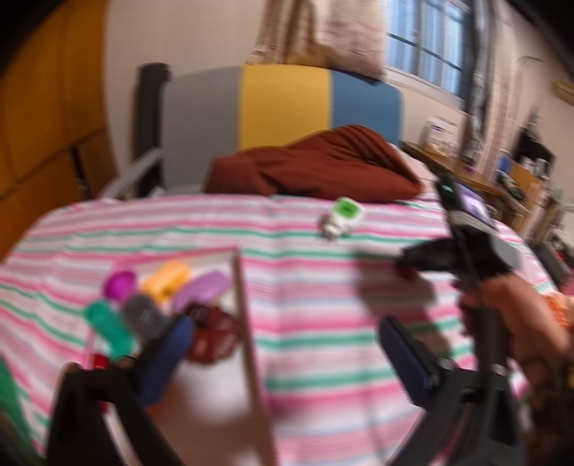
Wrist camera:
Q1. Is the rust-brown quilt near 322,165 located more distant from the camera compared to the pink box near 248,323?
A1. Yes.

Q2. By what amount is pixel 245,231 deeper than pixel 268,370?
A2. 15.8cm.

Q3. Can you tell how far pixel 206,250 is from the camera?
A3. 27.0cm.

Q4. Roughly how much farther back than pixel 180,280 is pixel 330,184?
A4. 17.6cm.

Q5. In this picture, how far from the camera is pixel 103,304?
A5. 16.0cm.

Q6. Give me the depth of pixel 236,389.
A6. 16.9cm.

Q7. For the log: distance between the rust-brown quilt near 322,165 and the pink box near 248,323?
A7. 39.3cm.

